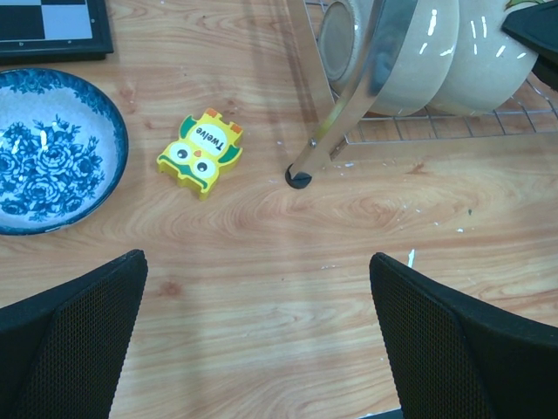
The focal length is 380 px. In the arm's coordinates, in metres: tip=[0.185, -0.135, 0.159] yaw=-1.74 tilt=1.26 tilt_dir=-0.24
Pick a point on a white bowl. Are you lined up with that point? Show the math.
White bowl: at (493, 63)
Where the gripper would land, going straight down: (211, 308)
Offset right in the image ≈ 0.177 m
Offset up in the image ≈ 0.164 m
Image right, in the arm's axes = (cos(yaw), sin(yaw)) = (cos(-1.74), sin(-1.74)) = (-0.168, -0.986)
Image up, in the arm's axes = (-sin(yaw), cos(yaw)) = (0.986, -0.168)
Move = offset right × image right + offset up × image up = 0.177 × (-0.168, -0.986) + 0.164 × (0.986, -0.168) = (0.132, -0.202) m
New position = tip + move = (0.185, -0.135) + (0.132, -0.202) = (0.317, -0.337) m
Length of the move = √(0.132² + (-0.202)²) = 0.241 m
Lined up (within 0.02 m)? 0.241 ≥ 0.02, so no
